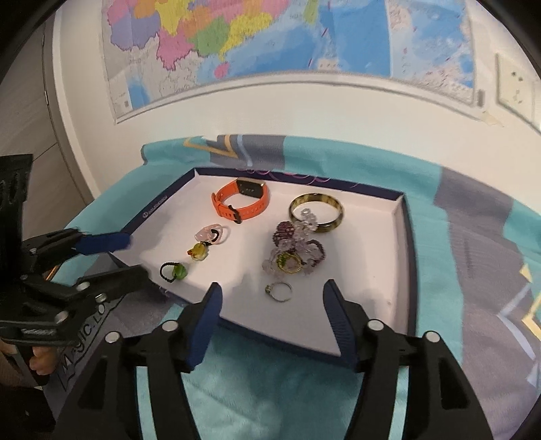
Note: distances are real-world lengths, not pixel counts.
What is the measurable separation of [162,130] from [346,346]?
0.576m

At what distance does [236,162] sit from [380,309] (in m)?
0.350

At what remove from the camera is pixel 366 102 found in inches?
9.11

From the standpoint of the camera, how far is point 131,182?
391 mm

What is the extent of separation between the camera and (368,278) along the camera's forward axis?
0.165 m

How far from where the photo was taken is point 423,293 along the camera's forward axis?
0.469 feet

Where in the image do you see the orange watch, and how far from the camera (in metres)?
(242,200), 0.267 metres

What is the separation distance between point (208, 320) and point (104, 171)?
1132mm

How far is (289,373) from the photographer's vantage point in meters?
0.118

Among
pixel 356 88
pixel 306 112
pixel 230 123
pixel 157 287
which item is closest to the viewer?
pixel 157 287

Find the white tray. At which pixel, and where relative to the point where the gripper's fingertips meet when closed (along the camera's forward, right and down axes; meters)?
(399, 271), offset (0.032, 0.116, -0.003)

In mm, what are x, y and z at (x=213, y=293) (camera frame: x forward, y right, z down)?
(100, -29, 30)

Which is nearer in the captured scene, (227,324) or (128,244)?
(227,324)

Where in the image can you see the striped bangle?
[318,212]

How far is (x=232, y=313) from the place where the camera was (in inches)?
6.12

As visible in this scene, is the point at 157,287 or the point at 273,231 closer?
the point at 157,287

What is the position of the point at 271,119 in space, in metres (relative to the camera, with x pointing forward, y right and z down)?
(0.316, 0.000, -0.195)

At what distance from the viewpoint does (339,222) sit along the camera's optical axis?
0.212 meters

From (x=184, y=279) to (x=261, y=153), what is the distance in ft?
0.834

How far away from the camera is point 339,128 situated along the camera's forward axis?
276 mm

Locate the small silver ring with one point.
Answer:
(280, 291)

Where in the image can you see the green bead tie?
(174, 271)
